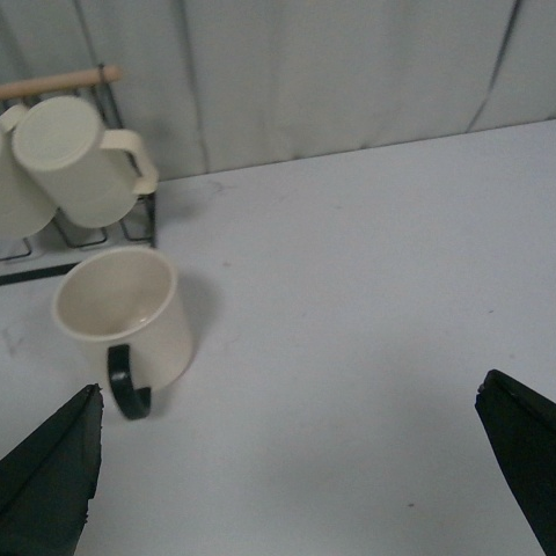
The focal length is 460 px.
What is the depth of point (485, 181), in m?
0.524
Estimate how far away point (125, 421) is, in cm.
36.3
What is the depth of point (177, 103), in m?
0.508
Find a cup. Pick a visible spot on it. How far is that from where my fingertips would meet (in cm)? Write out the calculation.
Where the fingertips would meet: pixel (271, 387), depth ≈ 10.0 cm
Cup: pixel (116, 304), depth ≈ 41.4 cm
Ahead = object depth − fingertip depth = 41.4 − 10.0 = 31.4 cm
Right of the fingertips ≈ -11.4 cm
Down from the fingertips ≈ -0.4 cm
Distance = √(ahead² + right² + down²) = √(31.4² + (-11.4)² + (-0.4)²) = 33.4 cm
